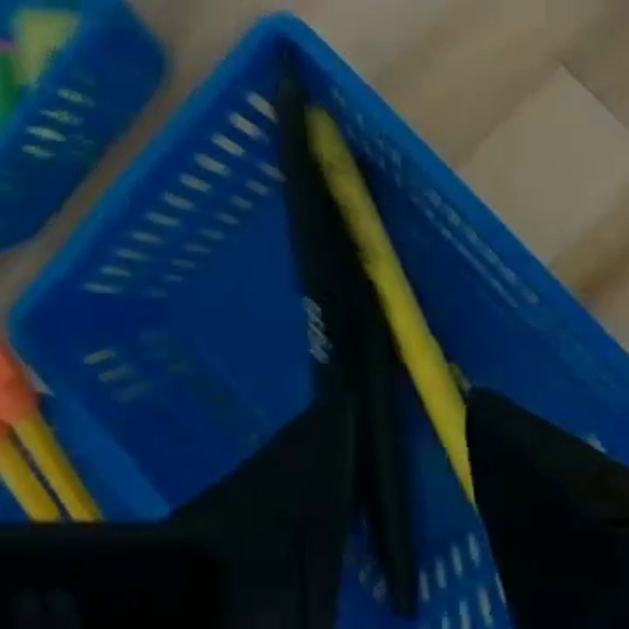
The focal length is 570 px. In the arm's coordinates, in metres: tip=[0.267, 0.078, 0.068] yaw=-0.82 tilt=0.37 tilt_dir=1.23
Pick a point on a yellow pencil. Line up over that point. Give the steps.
Yellow pencil: pixel (423, 357)
Where the gripper would land: (435, 382)
Error right in the picture ≈ -0.004 m
Error up in the picture ≈ 0.008 m
Picture right, in the arm's axes = (cos(yaw), sin(yaw)) = (cos(-0.82), sin(-0.82)) = (0.682, -0.731)
Picture up, in the arm's axes = (-sin(yaw), cos(yaw)) = (0.731, 0.682)
Move = error right · picture right + error up · picture up = -0.004 · (0.682, -0.731) + 0.008 · (0.731, 0.682) = (0.003, 0.008) m
Target = tip + move = (0.267, 0.078) + (0.003, 0.008) = (0.270, 0.086) m
Distance to move = √(0.003² + 0.008²) = 0.009 m
Lined up already (within 0.02 m)? 0.009 < 0.02, so yes
